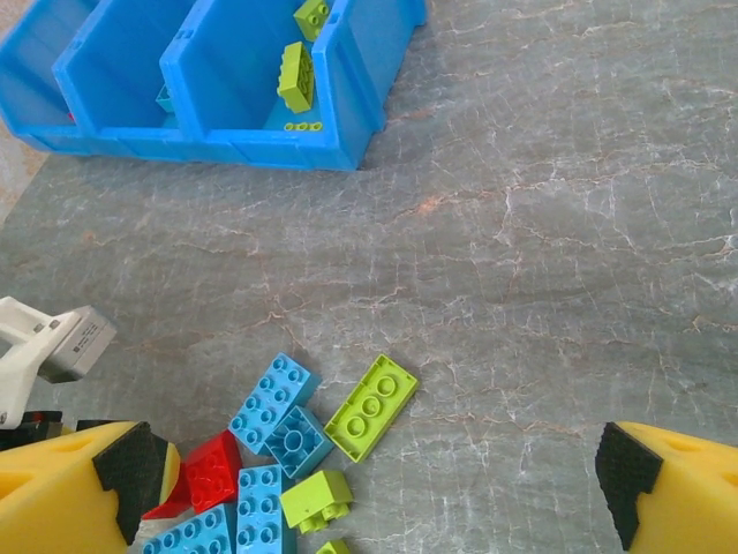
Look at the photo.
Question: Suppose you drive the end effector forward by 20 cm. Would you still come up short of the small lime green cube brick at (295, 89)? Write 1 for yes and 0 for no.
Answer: 1

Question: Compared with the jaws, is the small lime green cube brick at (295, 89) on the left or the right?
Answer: left

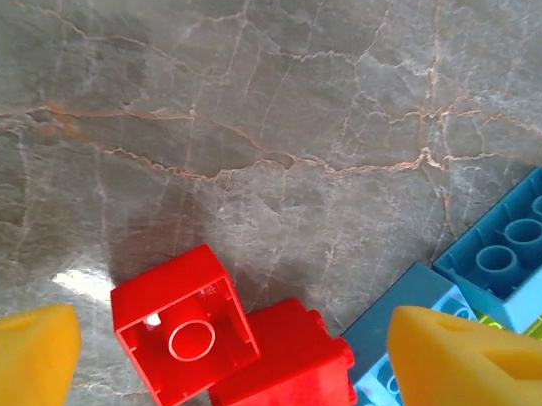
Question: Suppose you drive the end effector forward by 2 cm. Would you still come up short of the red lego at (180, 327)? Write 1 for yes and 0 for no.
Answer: 0

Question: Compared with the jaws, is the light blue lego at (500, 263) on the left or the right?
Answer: right

